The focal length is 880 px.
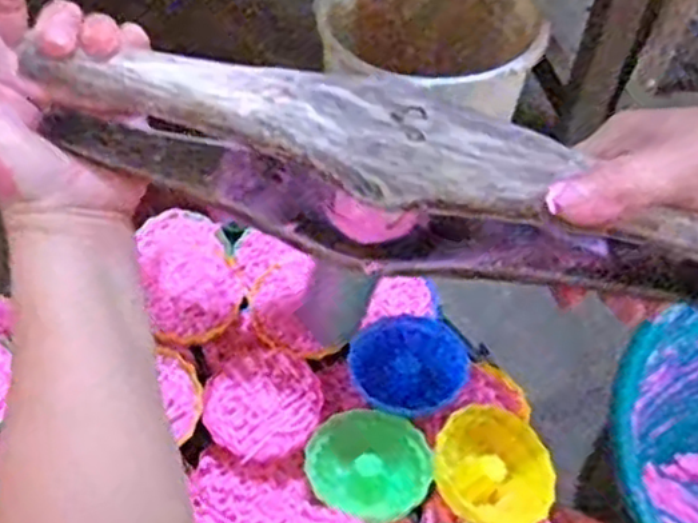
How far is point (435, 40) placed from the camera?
1033 mm

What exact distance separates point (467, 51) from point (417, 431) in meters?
0.678

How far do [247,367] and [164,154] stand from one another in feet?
0.417

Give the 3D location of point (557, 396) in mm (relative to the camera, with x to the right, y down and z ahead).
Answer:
(218, 144, 964)

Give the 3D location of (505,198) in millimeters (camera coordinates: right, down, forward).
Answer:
(59, -24, 349)

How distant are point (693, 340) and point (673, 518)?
168 millimetres

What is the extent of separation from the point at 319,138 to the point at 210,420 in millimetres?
170

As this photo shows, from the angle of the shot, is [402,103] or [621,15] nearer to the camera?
[402,103]

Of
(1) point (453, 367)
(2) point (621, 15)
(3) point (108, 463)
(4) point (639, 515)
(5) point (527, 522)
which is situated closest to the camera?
(3) point (108, 463)

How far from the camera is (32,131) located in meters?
0.371

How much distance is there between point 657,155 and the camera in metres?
0.352

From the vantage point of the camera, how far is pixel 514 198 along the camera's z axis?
1.147ft

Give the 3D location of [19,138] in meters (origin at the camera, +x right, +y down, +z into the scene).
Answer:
(-0.141, -0.053, 0.367)

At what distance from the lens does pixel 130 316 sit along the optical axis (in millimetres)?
366

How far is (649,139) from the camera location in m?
0.374

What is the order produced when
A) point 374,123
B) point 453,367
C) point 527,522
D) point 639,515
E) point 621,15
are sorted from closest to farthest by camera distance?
point 374,123 < point 527,522 < point 453,367 < point 639,515 < point 621,15

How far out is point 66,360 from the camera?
334mm

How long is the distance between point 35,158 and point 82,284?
0.060 metres

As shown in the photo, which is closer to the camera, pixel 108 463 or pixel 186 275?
pixel 108 463

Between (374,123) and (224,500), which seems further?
(224,500)

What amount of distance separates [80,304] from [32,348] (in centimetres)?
2.6

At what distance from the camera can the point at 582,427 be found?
37.74 inches

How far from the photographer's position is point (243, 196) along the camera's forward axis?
1.258 ft
